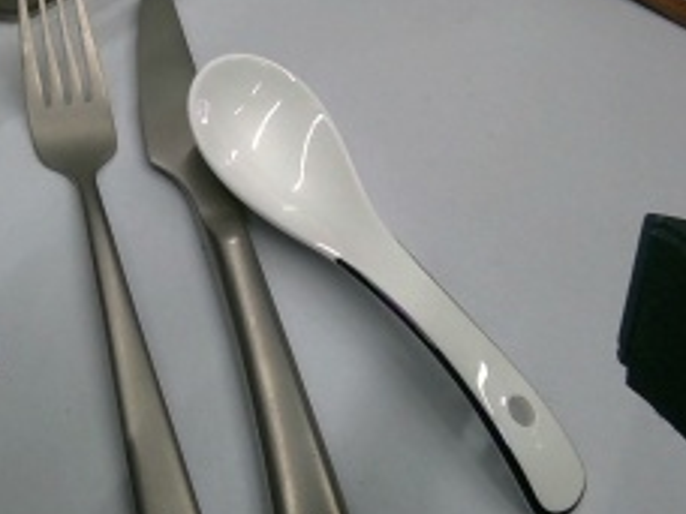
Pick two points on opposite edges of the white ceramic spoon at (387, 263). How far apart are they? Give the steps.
Real size ≈ 13.1 cm
Edge pixels: (203, 69), (582, 469)
Size in pixels = √((582 - 203)² + (469 - 69)²) = 551 px
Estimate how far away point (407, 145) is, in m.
0.206
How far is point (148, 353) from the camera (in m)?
0.144
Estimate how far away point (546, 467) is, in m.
0.133
